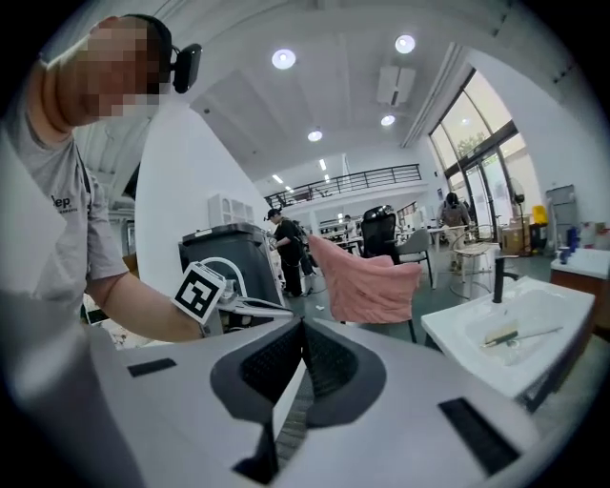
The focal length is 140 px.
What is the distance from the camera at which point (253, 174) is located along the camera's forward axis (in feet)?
22.62

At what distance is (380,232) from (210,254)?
6.073ft

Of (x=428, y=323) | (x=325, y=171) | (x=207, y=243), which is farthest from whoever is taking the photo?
(x=325, y=171)

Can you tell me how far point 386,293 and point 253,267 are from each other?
837mm

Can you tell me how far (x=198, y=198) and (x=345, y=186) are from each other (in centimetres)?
600.6

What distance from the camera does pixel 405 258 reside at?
66.86 inches

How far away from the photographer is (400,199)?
571.4cm

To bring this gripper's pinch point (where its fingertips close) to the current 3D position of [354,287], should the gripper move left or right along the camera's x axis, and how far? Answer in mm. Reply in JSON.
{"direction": "right", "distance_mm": 308}

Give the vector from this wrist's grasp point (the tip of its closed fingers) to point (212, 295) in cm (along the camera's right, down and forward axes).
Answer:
(-11.9, 1.5, 7.0)

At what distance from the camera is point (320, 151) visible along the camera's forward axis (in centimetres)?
604.7

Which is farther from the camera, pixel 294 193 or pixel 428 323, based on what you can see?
pixel 294 193

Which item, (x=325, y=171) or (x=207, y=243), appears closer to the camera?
(x=207, y=243)

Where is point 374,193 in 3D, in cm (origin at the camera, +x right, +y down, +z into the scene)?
(303.9, -230.6, 553.9)

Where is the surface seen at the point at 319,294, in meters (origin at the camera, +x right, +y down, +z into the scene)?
(0.278, 0.775, 2.254)

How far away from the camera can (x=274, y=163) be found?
21.413 ft

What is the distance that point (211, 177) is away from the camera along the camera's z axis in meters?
2.23

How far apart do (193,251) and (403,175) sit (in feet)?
24.97

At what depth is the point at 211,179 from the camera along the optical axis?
2229mm

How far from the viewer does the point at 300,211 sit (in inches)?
252.89

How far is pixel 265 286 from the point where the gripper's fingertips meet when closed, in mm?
925

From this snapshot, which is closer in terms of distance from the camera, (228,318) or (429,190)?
(228,318)

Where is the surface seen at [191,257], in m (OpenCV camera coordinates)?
(-0.782, 0.075, 0.863)

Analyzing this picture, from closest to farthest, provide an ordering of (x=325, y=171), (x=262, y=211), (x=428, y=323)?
(x=428, y=323), (x=262, y=211), (x=325, y=171)

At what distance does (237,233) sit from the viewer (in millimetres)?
880

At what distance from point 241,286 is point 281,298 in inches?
31.88

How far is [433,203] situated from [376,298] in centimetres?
671.7

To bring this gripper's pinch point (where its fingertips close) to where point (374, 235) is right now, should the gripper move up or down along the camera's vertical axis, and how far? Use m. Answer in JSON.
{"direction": "up", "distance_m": 0.202}
